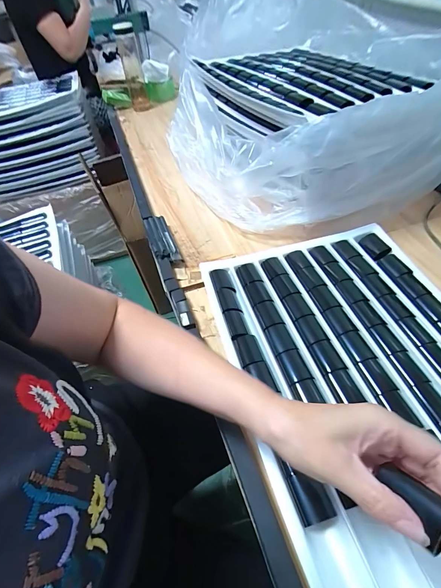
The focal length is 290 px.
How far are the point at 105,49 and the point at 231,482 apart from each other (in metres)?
2.149

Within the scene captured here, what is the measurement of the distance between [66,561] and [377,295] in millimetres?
471

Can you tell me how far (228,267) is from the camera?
50.8cm

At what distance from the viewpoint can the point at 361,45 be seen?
766 mm

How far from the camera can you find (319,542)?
0.240 metres

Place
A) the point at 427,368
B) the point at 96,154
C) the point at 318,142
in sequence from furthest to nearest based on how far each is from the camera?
the point at 96,154 → the point at 318,142 → the point at 427,368

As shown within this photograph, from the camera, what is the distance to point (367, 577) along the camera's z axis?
0.713 ft

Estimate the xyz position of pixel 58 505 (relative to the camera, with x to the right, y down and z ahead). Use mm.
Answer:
(-110, 145, 174)

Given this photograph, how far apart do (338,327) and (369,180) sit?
28.7 cm

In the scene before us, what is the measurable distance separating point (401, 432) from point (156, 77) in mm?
1369

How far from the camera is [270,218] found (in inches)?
21.98

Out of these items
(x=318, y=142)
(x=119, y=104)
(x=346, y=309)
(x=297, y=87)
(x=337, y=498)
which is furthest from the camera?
(x=119, y=104)

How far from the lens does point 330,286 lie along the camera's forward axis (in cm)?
45.8

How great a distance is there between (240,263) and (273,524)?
38.1cm

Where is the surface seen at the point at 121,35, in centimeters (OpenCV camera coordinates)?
(-30.5, -77.2, 106.0)

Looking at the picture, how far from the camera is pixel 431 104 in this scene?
1.590 ft

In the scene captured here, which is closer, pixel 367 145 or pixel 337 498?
pixel 337 498

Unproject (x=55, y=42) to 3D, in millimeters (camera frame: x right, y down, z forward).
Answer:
(-690, -1019, 1436)

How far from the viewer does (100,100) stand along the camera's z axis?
158.6cm

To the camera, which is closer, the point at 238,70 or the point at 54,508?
the point at 54,508

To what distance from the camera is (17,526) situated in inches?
5.98

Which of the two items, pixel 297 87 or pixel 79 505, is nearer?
pixel 79 505

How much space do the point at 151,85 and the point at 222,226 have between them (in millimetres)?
906
